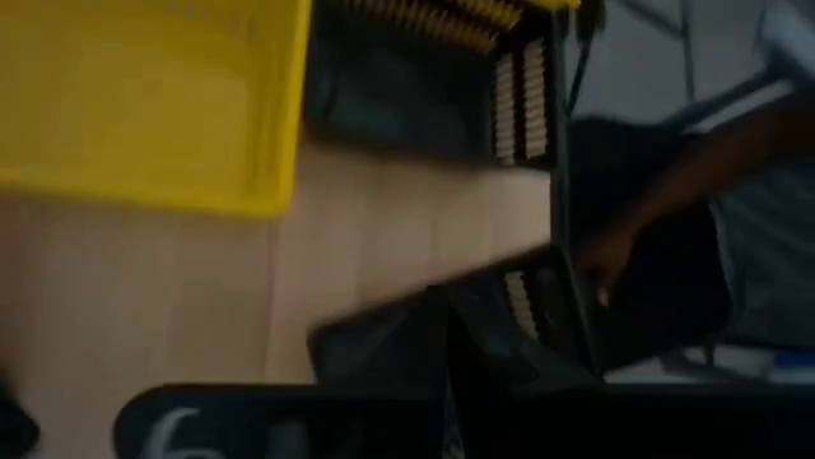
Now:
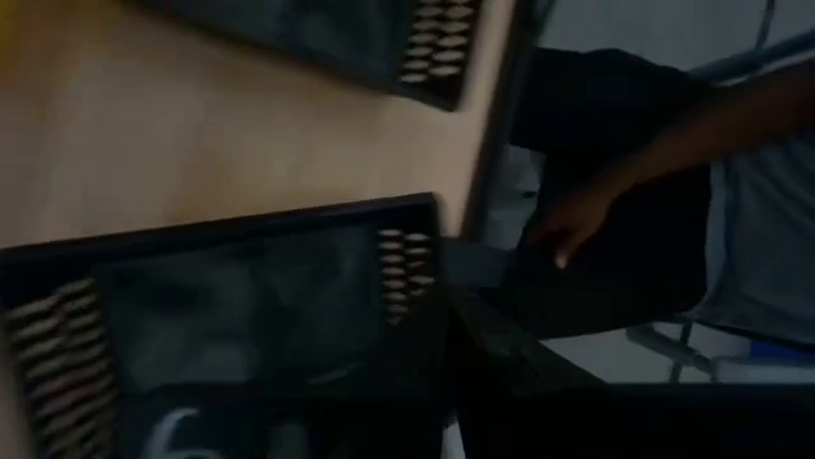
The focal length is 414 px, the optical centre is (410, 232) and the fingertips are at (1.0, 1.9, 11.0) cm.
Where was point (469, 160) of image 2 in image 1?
[546, 215]
